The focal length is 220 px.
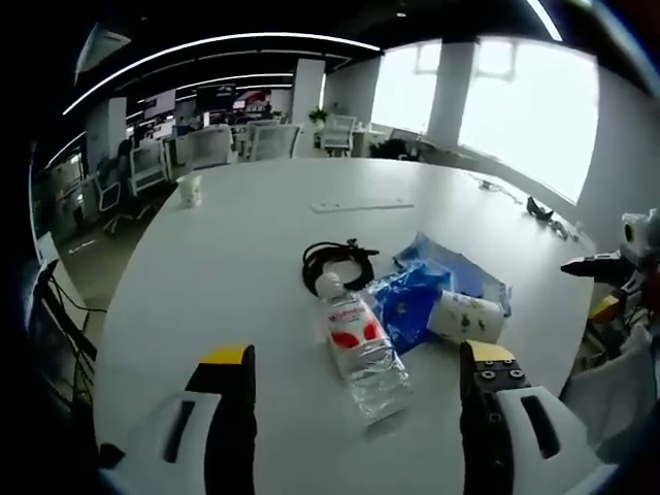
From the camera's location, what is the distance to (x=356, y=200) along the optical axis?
580 millimetres

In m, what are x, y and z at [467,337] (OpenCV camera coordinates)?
(0.130, 0.093, 0.208)

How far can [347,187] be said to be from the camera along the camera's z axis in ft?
2.164

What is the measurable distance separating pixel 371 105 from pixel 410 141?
1.993 meters

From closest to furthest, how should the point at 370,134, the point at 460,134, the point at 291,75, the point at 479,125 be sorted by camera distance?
1. the point at 479,125
2. the point at 460,134
3. the point at 370,134
4. the point at 291,75

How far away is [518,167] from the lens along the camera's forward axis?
5.716ft

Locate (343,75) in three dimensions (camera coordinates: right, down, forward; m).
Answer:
(-0.197, -4.634, 4.269)

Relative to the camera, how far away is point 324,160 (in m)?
0.945

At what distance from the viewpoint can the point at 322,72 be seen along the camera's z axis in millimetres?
4107

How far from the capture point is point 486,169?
6.839ft

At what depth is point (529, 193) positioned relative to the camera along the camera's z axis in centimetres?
166.3

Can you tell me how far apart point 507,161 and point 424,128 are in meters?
1.511

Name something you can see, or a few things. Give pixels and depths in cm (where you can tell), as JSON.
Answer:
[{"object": "tipped white paper cup", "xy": [467, 316], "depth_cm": 21.1}, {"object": "flat white strip", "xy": [361, 205], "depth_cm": 55.4}, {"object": "coiled black cable", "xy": [336, 263]}, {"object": "blue plastic packet", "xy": [423, 294], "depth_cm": 27.6}, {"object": "white table", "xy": [227, 269], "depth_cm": 30.7}, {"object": "small paper cup", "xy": [189, 189], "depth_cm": 43.6}]

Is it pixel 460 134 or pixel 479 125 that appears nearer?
pixel 479 125

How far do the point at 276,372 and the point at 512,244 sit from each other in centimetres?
64.2

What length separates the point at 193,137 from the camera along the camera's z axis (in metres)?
1.565

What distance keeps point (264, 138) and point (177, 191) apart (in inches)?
40.96

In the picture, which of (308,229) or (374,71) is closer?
(308,229)
